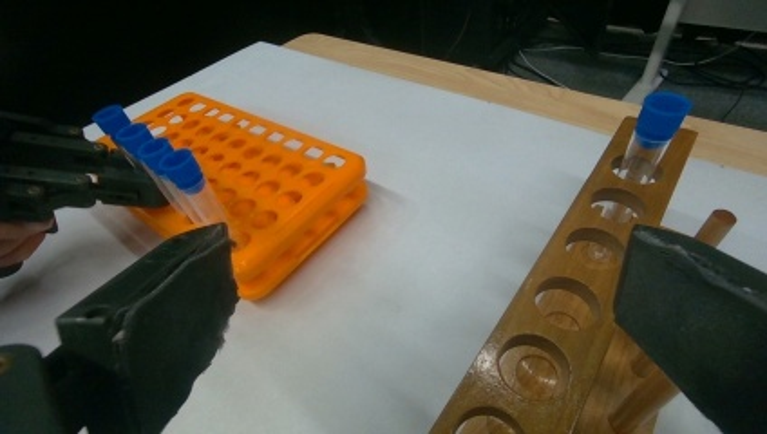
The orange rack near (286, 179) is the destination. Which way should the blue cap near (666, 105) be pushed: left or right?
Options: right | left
left
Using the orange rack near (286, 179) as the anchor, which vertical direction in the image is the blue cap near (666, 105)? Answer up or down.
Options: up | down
up
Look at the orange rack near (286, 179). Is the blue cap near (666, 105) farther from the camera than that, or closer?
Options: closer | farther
closer
